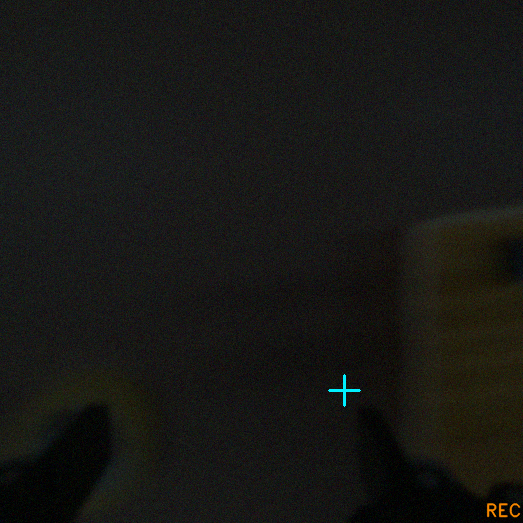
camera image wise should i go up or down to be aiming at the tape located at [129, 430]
Shift down.
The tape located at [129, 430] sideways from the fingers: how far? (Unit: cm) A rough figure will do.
It's 12 cm to the left.
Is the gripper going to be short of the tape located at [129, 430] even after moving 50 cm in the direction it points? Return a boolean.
False
